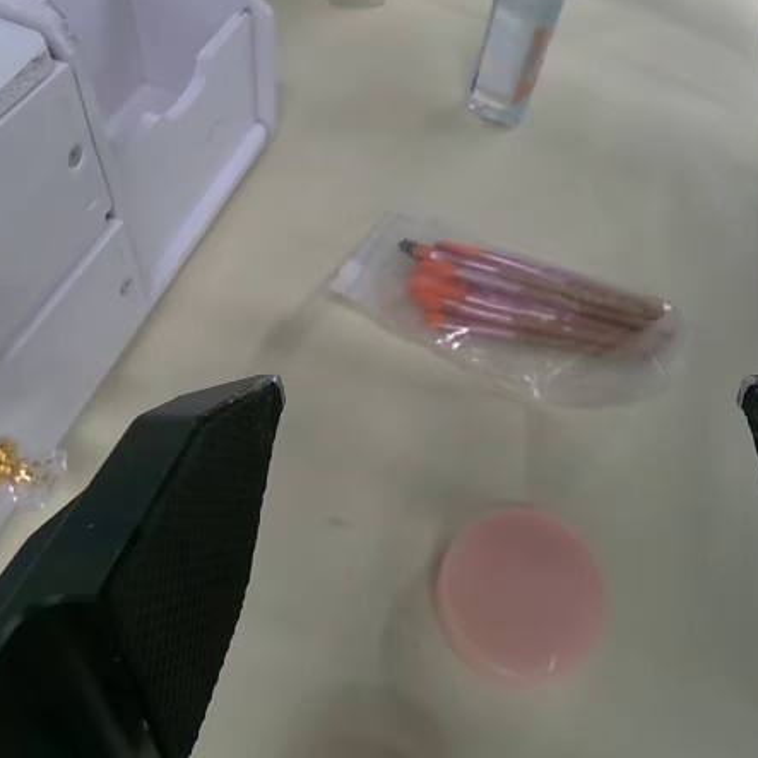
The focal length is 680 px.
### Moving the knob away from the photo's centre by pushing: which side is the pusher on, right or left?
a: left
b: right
b: right

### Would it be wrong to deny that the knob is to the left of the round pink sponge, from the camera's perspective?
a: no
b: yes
b: yes

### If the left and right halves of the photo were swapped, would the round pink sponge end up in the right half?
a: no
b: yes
a: no

